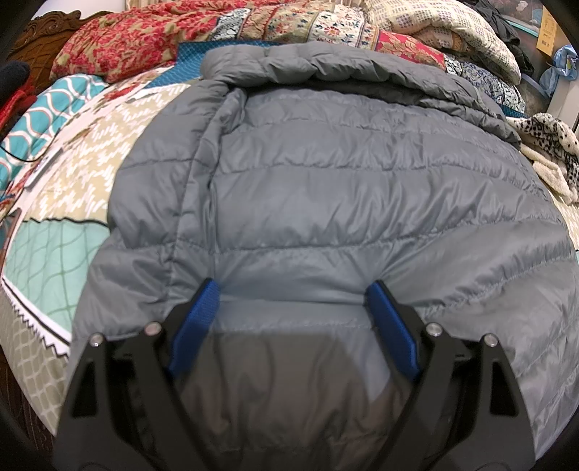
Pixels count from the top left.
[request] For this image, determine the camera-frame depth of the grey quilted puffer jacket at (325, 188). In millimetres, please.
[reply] The camera is 116 millimetres from the grey quilted puffer jacket at (325, 188).
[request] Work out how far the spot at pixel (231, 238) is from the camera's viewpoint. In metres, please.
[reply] That's 0.099 metres.
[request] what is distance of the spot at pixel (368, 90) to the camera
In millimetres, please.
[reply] I'd say 210 millimetres.
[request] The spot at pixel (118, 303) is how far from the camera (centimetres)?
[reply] Its depth is about 6.8 centimetres.
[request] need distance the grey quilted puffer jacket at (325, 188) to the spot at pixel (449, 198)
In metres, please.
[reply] Straight line: 0.080 metres.
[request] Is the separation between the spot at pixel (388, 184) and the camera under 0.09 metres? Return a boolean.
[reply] False
